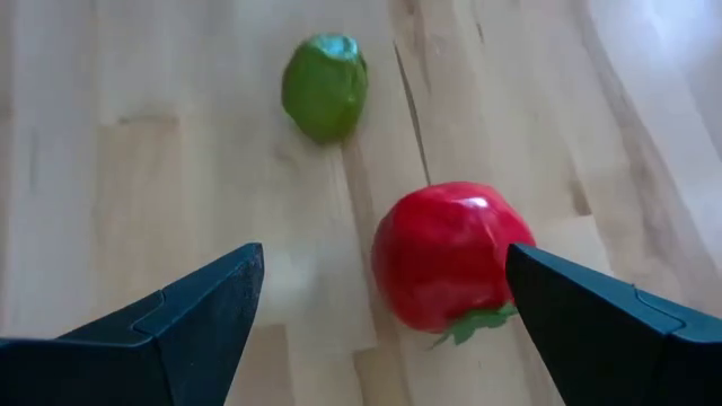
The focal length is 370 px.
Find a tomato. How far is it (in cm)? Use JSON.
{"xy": [447, 231], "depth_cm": 13.2}
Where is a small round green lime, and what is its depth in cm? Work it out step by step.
Pixel: (324, 86)
Edge pixels: (324, 34), (324, 142)
Apparent size = 142 - 34 = 108 px
Real size ~ 5.2 cm
Depth = focal length * real size / apparent size = 370 * 5.2 / 108 = 17.8 cm
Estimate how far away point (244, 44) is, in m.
0.220
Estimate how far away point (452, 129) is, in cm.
21.3
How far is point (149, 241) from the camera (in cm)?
18.9
